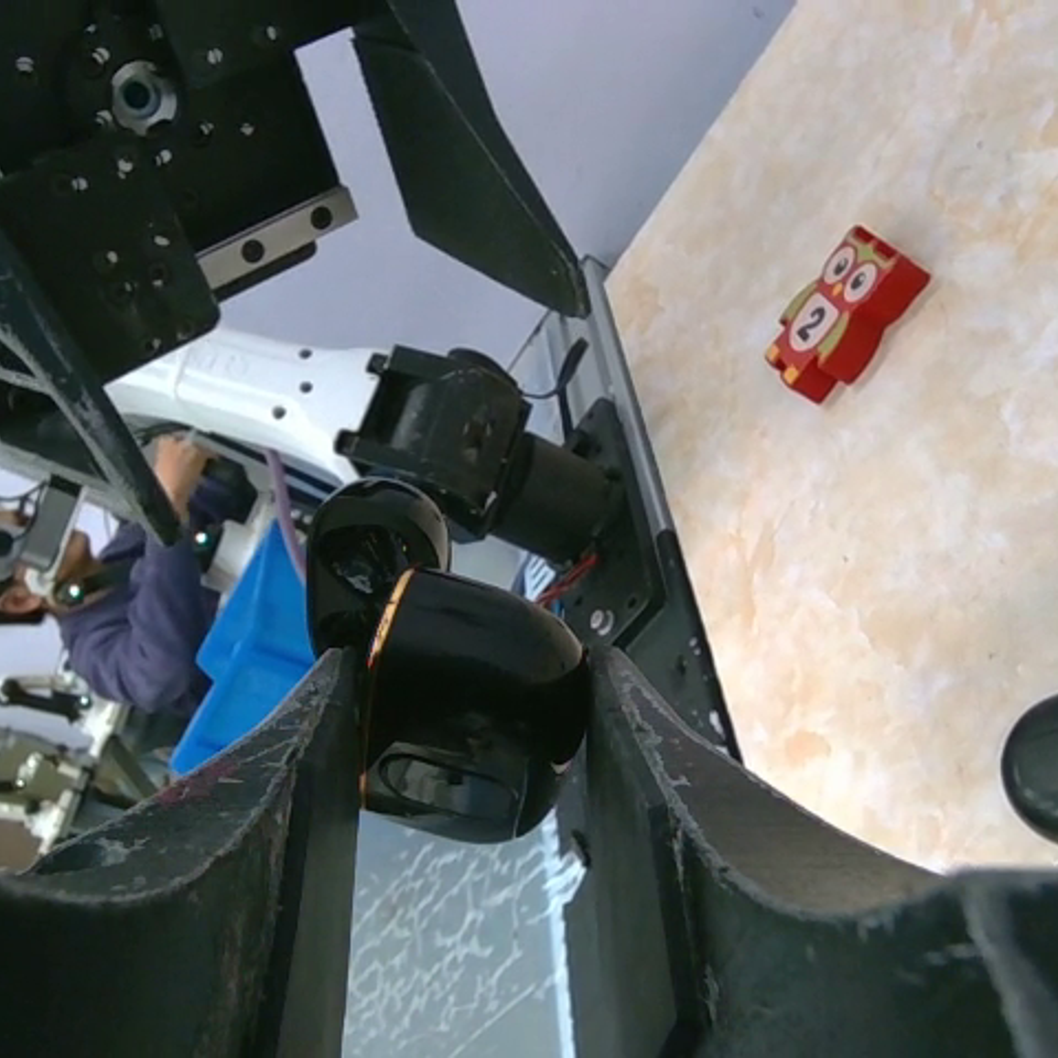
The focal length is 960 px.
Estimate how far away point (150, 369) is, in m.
0.519
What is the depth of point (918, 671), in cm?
31.7
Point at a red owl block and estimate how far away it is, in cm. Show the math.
Location: (840, 314)
Edge pixels: (790, 387), (891, 248)
Size in the image = √((891 - 790)² + (387 - 248)²) = 172 px
Physical size ≈ 6.9 cm
Depth = focal length · physical size / size in the image = 960 · 6.9 / 172 = 38.5 cm
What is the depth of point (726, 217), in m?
0.586
